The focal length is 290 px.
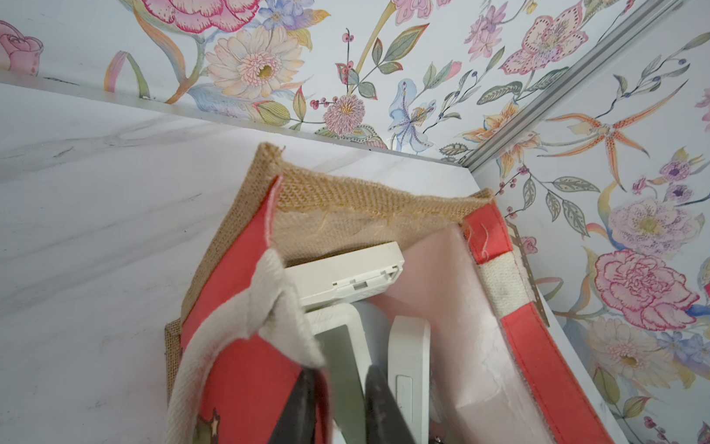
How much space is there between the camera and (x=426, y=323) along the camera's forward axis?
24.0 centimetres

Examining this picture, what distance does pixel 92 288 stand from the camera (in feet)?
0.824

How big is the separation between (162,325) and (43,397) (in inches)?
3.31

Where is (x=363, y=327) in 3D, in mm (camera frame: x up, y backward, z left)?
(-79, -238, -6)

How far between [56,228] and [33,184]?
0.162ft

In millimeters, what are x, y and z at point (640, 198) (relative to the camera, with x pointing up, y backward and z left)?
(44, -618, -575)

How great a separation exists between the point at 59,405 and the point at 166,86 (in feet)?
1.169

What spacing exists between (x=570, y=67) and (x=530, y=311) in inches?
28.39

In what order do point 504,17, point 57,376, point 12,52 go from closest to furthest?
point 57,376 → point 12,52 → point 504,17

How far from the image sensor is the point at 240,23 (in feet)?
1.204

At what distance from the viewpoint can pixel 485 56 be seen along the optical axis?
57.6cm

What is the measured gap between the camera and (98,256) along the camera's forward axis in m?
0.265

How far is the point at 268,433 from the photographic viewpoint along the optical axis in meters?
0.090

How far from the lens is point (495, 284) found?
0.687 feet

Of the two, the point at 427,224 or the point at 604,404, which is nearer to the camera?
the point at 427,224

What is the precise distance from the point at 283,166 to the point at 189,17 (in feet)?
1.162

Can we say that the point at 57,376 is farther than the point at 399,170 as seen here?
No

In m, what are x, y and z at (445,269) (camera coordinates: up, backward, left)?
(-0.034, -0.231, -0.070)

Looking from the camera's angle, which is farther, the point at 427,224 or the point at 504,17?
the point at 504,17

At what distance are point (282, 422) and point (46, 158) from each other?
374mm

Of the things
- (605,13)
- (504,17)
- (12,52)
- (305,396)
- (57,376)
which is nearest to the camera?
(305,396)

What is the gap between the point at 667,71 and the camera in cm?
58.9

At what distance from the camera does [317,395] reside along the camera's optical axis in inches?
3.23
